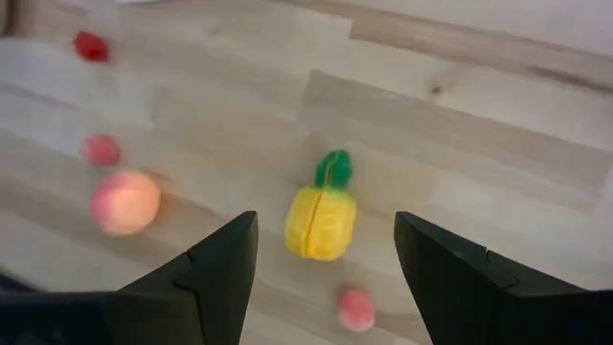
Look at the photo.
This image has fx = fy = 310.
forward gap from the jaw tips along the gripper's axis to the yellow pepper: 8.6 cm
